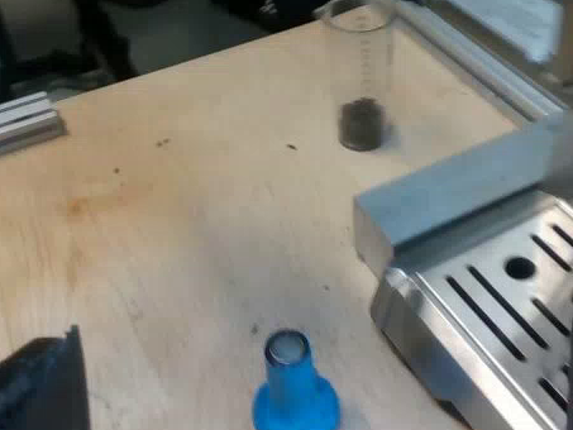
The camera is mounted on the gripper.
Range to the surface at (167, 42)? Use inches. 81 in
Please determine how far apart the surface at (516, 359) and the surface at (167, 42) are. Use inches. 71 in
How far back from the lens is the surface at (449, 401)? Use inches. 18 in
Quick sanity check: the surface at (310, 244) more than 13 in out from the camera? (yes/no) yes
